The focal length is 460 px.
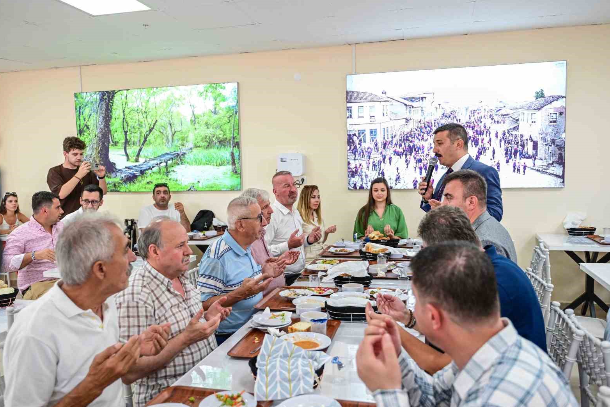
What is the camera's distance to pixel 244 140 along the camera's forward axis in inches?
244

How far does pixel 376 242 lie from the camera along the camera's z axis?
185 inches

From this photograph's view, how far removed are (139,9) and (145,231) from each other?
304 cm

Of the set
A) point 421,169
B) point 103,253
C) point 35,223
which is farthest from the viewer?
point 421,169

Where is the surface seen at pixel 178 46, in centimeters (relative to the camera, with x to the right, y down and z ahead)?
(-156, -193, 571)

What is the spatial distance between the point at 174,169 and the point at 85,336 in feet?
16.2

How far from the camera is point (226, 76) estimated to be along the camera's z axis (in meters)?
6.17

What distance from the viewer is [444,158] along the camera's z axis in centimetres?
378

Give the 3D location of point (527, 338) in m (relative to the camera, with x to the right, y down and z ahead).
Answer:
(0.79, 0.48, 1.65)

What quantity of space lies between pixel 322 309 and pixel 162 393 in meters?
1.05

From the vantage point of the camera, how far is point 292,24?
4.92m

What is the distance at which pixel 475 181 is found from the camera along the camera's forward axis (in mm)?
2510

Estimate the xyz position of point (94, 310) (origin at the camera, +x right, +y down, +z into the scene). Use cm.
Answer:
(-79, 40, 175)

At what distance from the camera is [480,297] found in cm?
107

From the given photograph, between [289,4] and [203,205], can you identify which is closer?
[289,4]

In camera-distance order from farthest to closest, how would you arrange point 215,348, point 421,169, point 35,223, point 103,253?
point 421,169
point 35,223
point 215,348
point 103,253

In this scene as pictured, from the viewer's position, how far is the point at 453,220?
1.78 meters

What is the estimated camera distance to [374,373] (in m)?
1.17

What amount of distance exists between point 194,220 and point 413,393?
516 centimetres

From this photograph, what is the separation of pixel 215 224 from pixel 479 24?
156 inches

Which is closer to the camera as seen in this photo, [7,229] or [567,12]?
[567,12]

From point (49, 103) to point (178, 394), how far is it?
21.2ft

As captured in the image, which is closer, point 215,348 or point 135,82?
point 215,348
